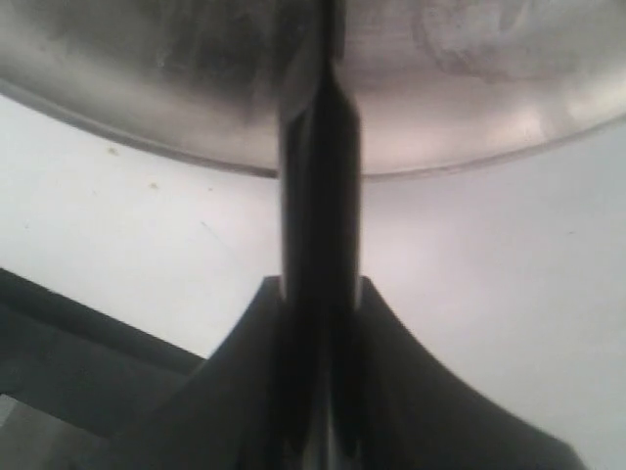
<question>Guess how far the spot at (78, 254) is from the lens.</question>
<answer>It's about 0.176 m away.</answer>
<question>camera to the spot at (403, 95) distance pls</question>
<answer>0.136 m or so.</answer>
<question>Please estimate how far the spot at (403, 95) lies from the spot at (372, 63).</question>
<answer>0.014 m or so.</answer>
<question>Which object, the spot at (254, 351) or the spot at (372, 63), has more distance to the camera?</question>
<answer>The spot at (372, 63), it's more distant.</answer>
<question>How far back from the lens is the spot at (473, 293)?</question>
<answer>0.200 m, roughly.</answer>
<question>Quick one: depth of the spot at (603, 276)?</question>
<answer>Somewhere near 0.195 m.</answer>
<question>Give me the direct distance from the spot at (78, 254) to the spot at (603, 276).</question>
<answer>Around 0.202 m.</answer>
